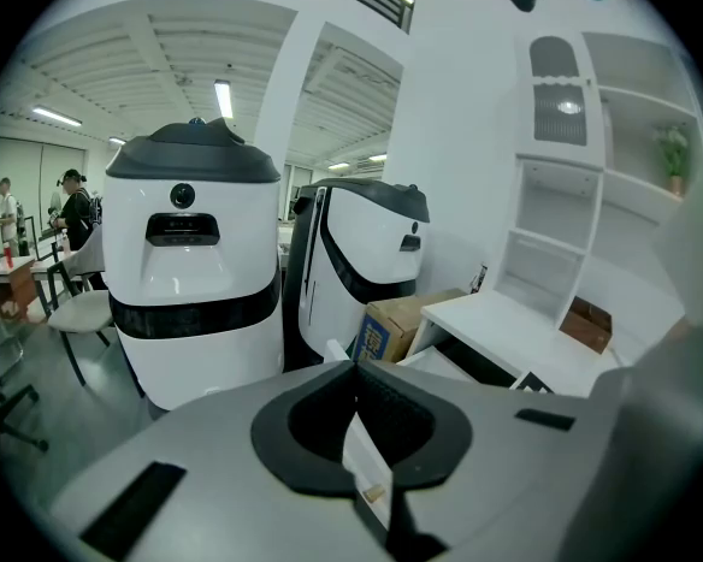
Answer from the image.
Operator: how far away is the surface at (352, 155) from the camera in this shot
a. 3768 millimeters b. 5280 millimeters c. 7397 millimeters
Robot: a
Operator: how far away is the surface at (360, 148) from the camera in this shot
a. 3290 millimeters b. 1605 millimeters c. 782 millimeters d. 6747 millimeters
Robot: a
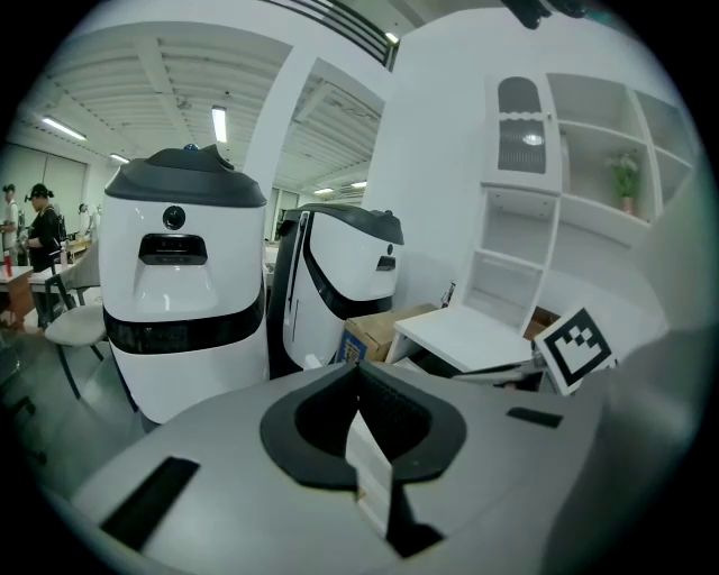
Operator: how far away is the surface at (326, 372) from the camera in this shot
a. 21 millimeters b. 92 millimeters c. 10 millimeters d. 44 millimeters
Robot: b
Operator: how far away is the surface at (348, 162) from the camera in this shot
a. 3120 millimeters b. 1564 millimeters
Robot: a
